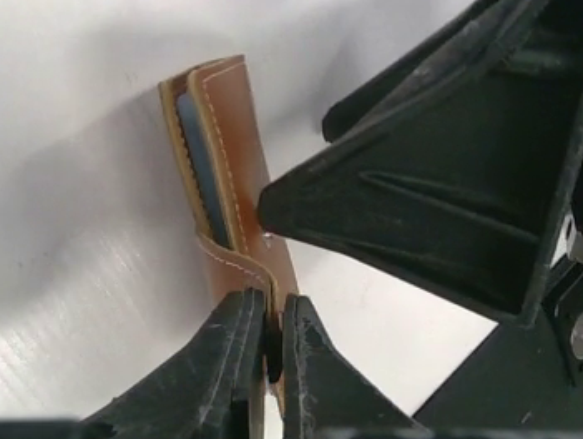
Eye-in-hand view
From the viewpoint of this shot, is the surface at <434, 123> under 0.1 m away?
No
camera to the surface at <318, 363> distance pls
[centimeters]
9.8 cm
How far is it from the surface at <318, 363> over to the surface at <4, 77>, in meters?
0.147 m
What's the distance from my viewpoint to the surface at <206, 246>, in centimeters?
17.6 cm
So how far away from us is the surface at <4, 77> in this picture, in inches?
7.7 in
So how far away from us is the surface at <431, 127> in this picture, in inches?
6.2 in
